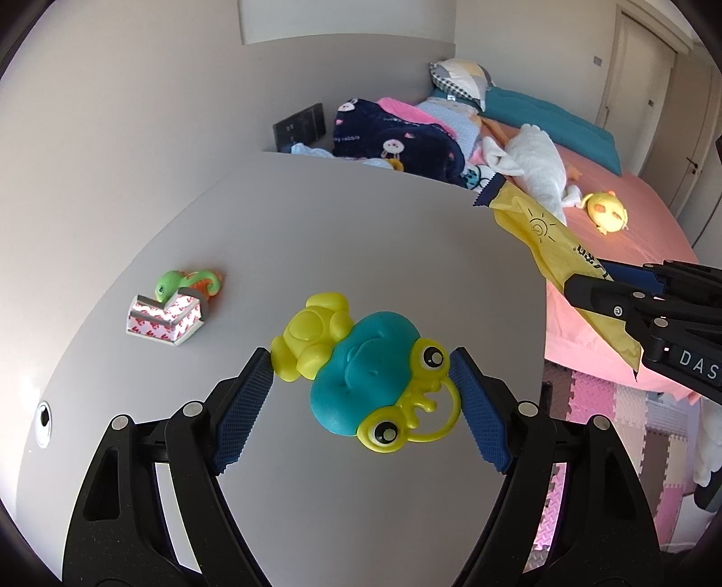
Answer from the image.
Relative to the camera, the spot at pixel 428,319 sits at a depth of 237 mm.
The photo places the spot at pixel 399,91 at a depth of 980 mm.
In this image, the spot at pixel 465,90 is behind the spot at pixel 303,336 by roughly 1177 mm.
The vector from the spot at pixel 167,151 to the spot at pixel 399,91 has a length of 1049 mm.
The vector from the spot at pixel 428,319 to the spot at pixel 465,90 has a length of 1705 mm.
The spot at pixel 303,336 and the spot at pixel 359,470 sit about 121 mm from each other.
